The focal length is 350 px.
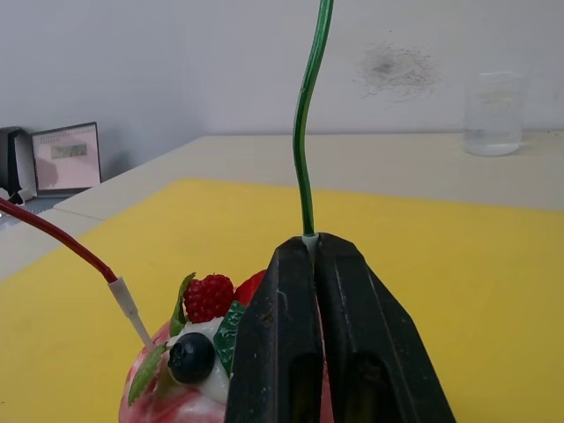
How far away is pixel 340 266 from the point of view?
0.08 meters

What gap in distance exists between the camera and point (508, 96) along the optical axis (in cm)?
44.0

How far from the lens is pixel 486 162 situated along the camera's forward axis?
0.44 metres

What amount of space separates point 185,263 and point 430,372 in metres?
0.29

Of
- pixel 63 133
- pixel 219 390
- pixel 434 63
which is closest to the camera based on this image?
pixel 219 390

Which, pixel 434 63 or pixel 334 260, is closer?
pixel 334 260

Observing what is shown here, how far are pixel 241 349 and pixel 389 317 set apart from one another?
0.093ft

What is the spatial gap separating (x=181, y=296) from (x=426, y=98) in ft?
1.86

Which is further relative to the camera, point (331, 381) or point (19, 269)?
point (19, 269)

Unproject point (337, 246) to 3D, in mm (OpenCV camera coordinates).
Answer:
(14, 9, 86)

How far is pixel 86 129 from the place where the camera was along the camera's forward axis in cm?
102.8

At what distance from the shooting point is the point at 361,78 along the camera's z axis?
2.016 ft

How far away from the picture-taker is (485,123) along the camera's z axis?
452 millimetres

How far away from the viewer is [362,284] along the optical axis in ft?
0.23

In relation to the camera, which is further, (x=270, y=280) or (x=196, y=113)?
(x=196, y=113)

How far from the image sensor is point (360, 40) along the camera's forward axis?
23.04 inches

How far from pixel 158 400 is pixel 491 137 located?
19.38 inches

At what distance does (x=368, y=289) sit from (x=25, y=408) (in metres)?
0.24

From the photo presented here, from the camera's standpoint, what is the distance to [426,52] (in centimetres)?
54.1

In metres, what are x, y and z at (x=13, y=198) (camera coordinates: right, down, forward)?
(-0.894, -0.043, 1.137)

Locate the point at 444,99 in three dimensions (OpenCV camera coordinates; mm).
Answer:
(267, -183, 556)

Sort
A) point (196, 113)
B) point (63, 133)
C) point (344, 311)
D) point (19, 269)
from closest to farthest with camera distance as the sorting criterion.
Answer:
point (344, 311) < point (19, 269) < point (196, 113) < point (63, 133)

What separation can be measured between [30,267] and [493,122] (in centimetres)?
58.9
